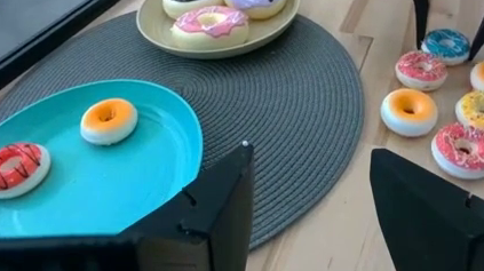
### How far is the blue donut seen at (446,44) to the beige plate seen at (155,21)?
0.336 m

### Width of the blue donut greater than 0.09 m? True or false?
False

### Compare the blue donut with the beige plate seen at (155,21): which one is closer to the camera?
The blue donut

